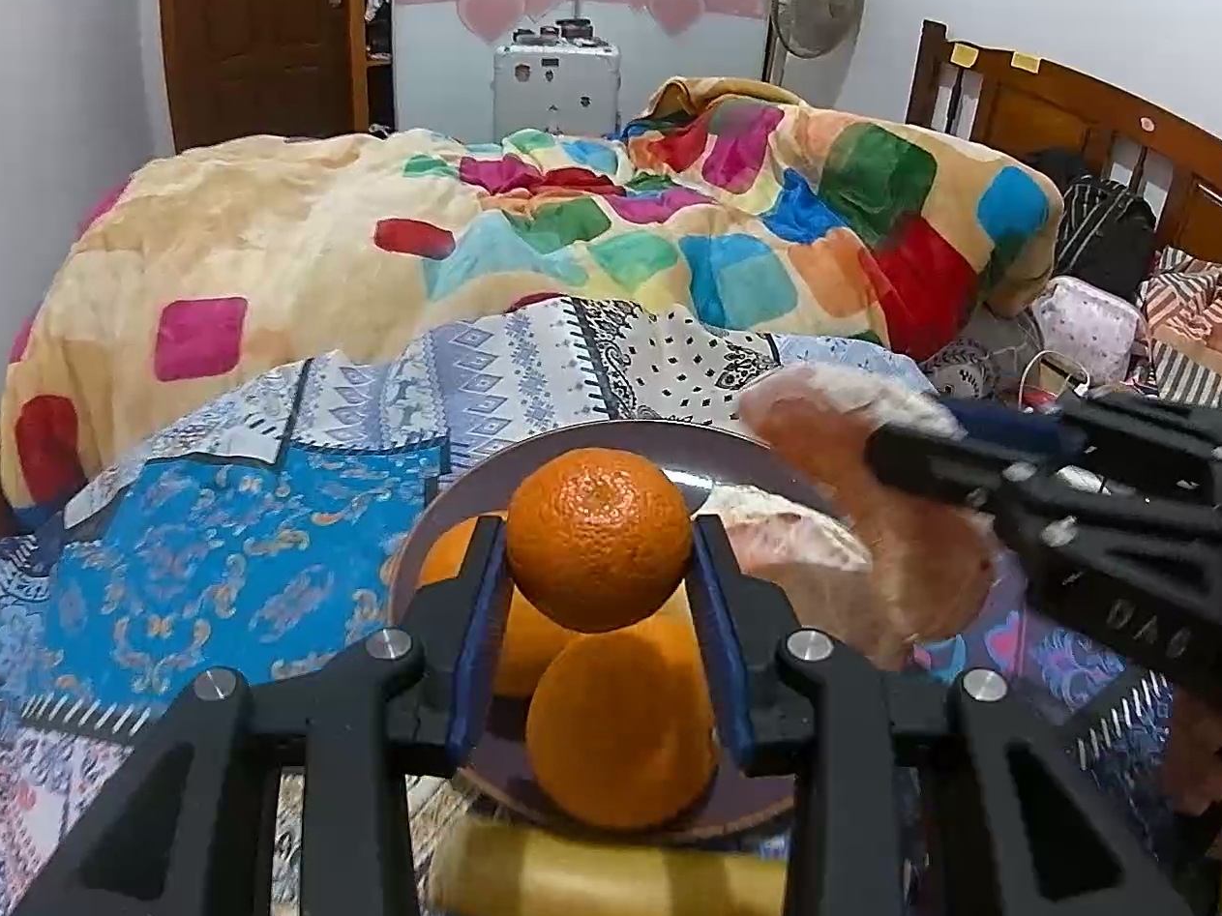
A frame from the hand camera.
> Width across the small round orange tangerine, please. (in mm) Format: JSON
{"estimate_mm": 35}
